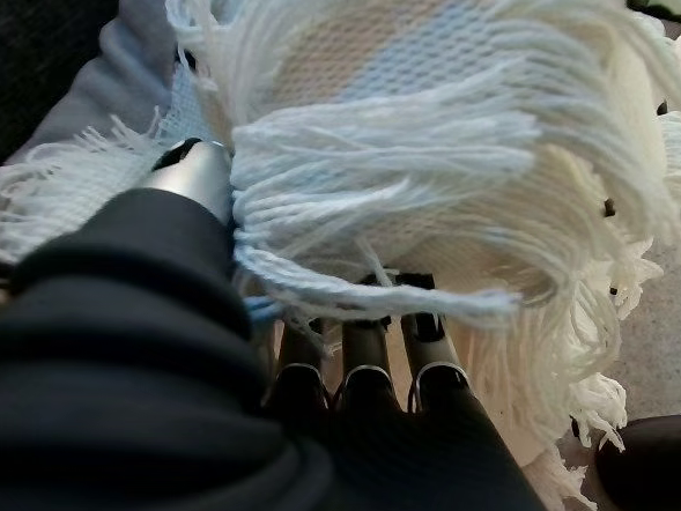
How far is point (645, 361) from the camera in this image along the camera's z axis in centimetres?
30.3

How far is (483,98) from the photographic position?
0.264ft

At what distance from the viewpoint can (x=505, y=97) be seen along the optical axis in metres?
0.080

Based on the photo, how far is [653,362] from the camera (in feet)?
0.992

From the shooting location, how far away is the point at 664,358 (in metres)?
0.303

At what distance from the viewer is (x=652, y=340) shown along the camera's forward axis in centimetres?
30.7

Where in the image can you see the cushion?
(439, 126)

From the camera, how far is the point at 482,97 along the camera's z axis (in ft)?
0.264
